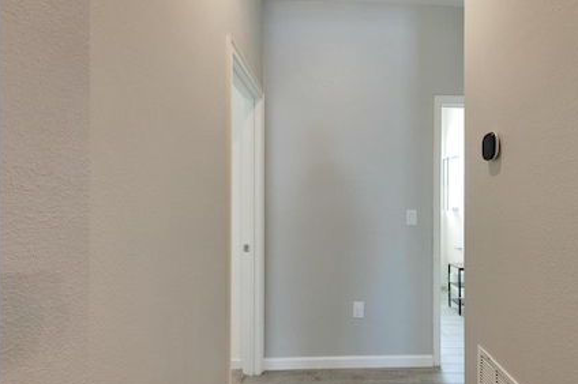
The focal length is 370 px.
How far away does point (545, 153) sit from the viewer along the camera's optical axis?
0.92 m

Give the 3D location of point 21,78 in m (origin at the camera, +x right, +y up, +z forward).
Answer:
(-0.41, 0.18, 0.66)

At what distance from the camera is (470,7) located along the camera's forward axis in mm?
1458

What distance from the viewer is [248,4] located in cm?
232

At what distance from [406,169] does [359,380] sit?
1525mm

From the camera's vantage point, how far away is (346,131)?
268 centimetres

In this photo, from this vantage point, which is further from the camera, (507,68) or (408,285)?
(408,285)

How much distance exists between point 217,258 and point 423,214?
1.61m

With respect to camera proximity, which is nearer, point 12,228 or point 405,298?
point 12,228

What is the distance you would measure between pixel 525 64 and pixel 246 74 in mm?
1554

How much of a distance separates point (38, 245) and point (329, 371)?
7.90 feet

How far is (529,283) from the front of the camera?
1.00 m

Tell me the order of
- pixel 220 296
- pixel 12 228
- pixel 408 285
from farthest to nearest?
pixel 408 285 → pixel 220 296 → pixel 12 228

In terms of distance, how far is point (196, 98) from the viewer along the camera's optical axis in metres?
1.47

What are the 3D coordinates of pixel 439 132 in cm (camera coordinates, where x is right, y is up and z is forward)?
(113, 44, 260)

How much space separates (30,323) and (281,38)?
8.11 ft

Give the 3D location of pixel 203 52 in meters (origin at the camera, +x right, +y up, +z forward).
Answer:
(-0.32, 0.56, 1.54)

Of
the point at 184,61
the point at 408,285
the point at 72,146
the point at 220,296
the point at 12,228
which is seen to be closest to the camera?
the point at 12,228

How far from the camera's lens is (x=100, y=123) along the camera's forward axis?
86 centimetres

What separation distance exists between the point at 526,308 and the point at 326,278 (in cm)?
176

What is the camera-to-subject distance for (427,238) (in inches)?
103

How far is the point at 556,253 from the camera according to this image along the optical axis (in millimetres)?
869

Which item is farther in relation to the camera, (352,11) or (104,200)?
(352,11)
